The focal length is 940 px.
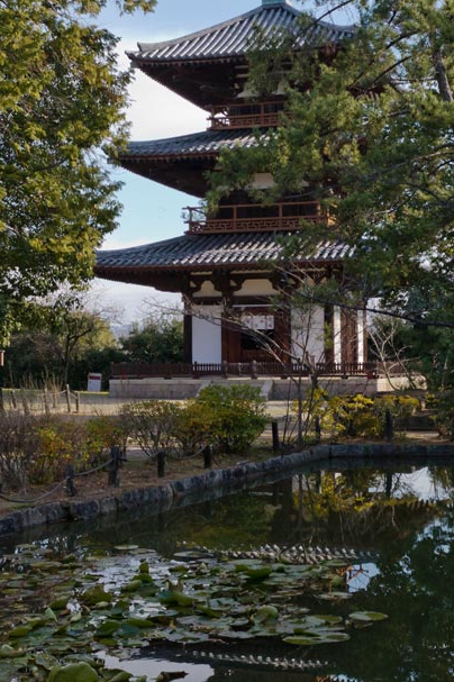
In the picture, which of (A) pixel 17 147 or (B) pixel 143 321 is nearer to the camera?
(A) pixel 17 147

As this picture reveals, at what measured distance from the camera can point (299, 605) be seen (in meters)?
6.30

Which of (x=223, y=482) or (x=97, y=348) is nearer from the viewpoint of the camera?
(x=223, y=482)

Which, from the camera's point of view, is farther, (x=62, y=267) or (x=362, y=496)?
(x=62, y=267)

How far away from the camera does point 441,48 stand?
13.6m

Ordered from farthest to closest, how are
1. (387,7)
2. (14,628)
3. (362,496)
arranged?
(387,7), (362,496), (14,628)

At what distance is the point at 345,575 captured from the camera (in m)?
7.22

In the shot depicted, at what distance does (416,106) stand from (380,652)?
899 cm

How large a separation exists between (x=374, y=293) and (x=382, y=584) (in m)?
3.45

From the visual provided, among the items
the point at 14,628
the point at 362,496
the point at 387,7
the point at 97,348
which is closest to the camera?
the point at 14,628

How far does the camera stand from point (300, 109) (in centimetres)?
1407

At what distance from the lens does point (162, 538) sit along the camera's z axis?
858 centimetres

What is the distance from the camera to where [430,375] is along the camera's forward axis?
1299 centimetres

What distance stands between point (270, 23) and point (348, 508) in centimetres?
1713

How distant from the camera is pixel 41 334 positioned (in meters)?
27.1

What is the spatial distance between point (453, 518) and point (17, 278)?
9761mm

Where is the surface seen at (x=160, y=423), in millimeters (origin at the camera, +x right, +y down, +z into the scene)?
(-891, 1104, 12705)

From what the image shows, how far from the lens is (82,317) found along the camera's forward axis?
1086 inches

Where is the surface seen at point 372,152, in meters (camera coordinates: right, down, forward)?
(2.02, -2.62, 12.98)

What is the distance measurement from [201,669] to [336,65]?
12.4m

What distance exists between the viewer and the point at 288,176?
14021mm

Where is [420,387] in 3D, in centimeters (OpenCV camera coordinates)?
(405, 96, 1943)

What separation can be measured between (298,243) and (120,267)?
8.68 metres
